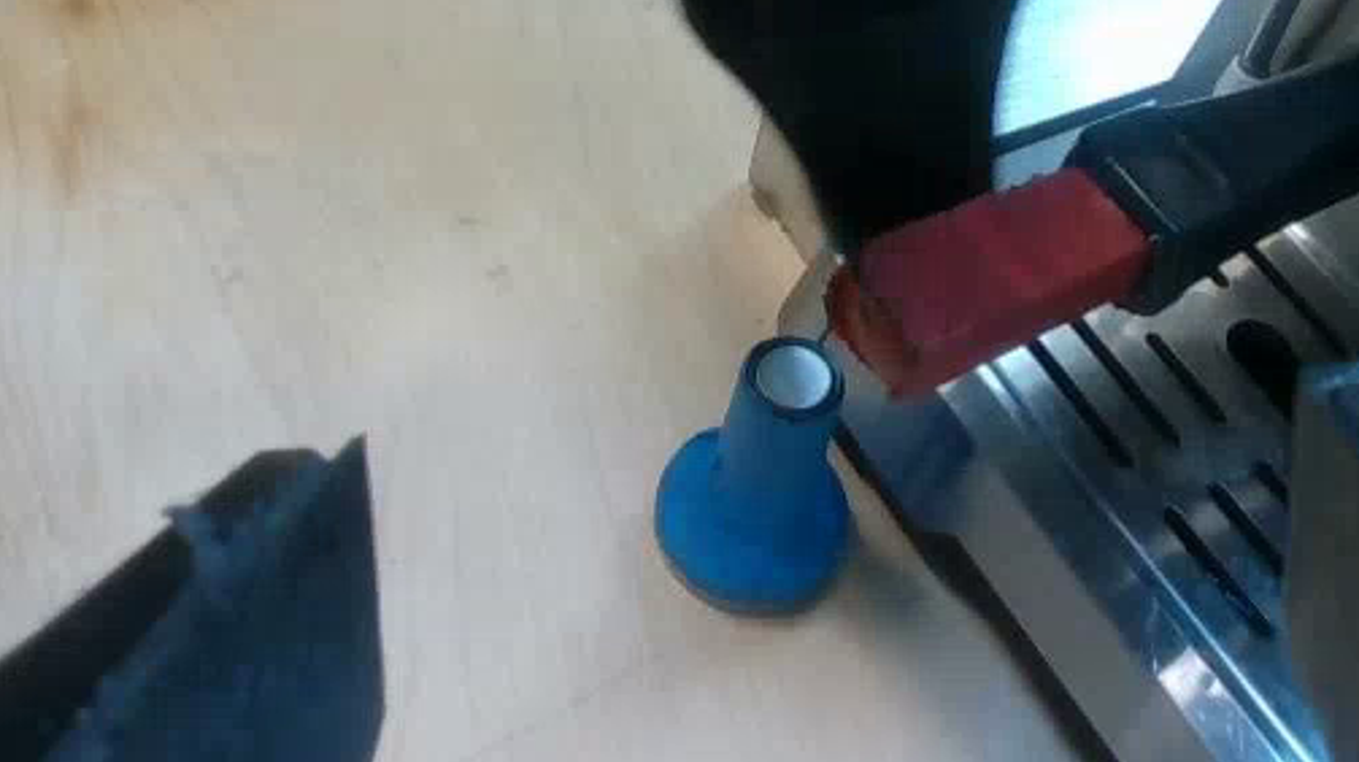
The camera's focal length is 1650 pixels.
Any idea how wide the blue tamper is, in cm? Roughly 4.6 centimeters.
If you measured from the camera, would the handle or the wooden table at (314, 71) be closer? the handle
